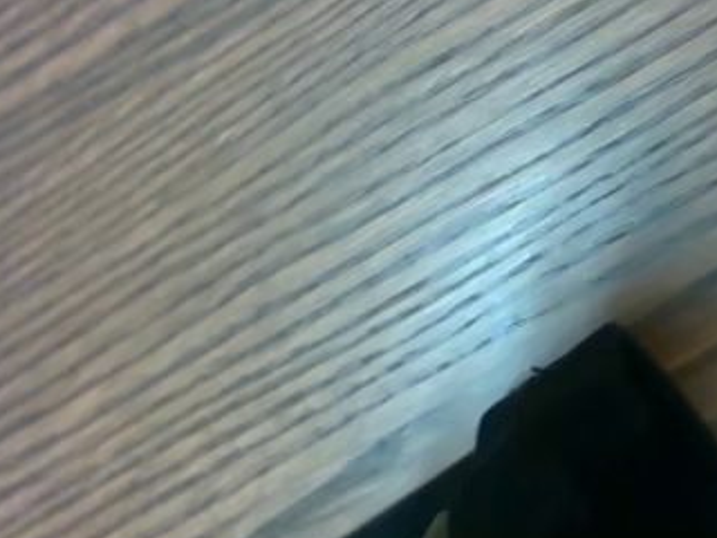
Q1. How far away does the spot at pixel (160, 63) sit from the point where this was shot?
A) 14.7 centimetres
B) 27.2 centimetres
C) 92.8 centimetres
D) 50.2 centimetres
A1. A

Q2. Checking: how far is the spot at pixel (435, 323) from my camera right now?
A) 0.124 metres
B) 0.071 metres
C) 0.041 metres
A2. A

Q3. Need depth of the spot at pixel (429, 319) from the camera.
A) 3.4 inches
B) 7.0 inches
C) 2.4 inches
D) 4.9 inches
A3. D

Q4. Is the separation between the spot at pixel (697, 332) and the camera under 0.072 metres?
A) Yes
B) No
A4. B

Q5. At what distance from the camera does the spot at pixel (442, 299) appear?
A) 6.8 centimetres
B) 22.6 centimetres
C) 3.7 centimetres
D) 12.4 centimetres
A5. D

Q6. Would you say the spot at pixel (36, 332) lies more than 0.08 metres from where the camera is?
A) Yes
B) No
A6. A

